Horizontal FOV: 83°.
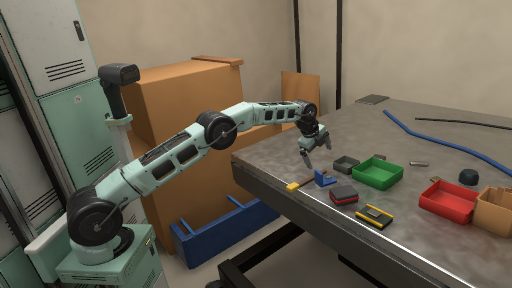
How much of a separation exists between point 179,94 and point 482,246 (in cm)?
175.4

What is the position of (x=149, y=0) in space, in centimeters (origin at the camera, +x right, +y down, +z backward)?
(-96.9, -130.6, -263.8)

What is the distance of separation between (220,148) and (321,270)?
1.407 m

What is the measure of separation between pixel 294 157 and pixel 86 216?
1.010m

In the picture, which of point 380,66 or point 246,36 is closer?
point 380,66

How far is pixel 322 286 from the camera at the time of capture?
175.3cm

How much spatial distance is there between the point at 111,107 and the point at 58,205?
0.333 metres

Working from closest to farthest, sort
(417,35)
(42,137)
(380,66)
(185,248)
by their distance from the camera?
(42,137), (185,248), (417,35), (380,66)

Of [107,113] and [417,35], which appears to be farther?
[417,35]

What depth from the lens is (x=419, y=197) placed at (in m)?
1.023

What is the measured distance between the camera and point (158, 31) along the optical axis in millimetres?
2756

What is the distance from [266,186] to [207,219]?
1011 mm

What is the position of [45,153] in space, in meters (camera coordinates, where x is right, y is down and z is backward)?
(-0.543, 0.024, -0.748)

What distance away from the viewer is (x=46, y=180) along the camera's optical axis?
2.534ft

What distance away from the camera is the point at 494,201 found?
0.853 m

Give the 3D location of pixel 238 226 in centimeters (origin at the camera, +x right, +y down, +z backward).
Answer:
(-12.8, 60.3, -211.9)

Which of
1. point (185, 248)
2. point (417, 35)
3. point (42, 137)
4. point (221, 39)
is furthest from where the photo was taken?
point (221, 39)

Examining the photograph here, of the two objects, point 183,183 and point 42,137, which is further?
point 183,183

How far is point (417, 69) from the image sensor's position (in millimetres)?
2648

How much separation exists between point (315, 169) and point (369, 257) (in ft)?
1.288

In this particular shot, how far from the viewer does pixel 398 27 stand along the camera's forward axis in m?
2.660

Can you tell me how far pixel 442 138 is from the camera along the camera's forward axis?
4.922 ft

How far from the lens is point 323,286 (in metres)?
1.752
